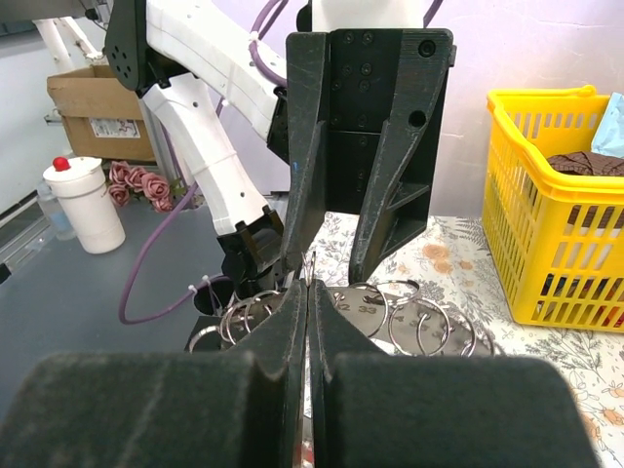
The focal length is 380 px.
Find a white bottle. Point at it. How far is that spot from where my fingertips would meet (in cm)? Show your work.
Where the fingertips would meet: pixel (308, 287), depth ≈ 14.9 cm
White bottle: pixel (76, 179), depth ≈ 61.6 cm
Forward = object depth - fingertip depth = 61.6 - 14.9 = 46.7 cm
Right of the fingertips ≈ -38.2 cm
Down from the fingertips ≈ -11.4 cm
Straight-line distance = sqrt(forward^2 + right^2 + down^2) = sqrt(46.7^2 + (-38.2)^2 + (-11.4)^2) = 61.4 cm
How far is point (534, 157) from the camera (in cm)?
40.3
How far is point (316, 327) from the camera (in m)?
0.095
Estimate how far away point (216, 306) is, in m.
0.582
